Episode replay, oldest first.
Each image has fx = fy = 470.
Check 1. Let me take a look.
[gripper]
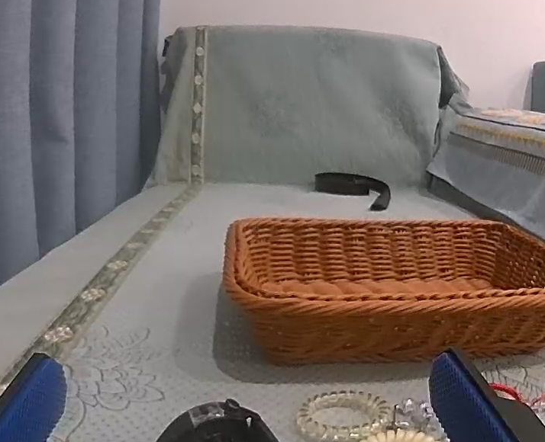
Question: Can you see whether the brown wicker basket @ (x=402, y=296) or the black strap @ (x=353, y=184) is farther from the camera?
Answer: black strap

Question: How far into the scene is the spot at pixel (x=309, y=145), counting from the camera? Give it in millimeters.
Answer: 1228

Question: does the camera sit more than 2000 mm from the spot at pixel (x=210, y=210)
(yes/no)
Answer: no

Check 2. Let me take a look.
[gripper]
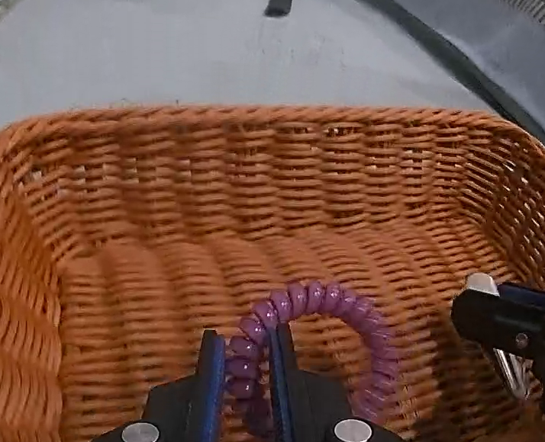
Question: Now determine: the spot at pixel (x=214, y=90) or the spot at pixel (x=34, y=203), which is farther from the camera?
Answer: spot at pixel (x=214, y=90)

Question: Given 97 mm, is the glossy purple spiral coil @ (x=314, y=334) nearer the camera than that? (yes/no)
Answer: no

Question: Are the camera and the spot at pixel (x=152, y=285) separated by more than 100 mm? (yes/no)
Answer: yes

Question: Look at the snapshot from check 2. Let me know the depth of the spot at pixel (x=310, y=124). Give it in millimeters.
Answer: 217

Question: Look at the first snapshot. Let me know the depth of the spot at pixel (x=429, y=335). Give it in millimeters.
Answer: 296

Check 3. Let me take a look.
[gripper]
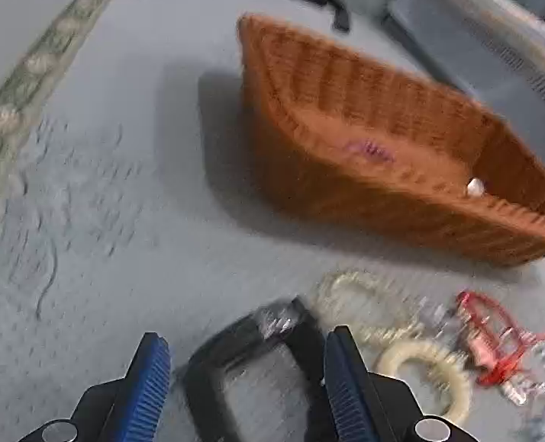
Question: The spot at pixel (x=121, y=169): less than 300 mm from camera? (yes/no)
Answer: yes

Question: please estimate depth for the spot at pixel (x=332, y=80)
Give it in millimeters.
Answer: 374

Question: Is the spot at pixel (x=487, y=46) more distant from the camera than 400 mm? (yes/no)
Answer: yes

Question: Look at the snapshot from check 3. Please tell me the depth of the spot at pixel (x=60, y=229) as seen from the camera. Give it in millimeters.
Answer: 197

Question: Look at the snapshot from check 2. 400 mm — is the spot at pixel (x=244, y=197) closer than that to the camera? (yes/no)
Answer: yes

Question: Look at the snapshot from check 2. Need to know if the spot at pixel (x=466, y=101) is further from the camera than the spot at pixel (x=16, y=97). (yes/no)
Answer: yes

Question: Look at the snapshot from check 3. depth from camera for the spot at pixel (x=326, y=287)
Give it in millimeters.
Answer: 240

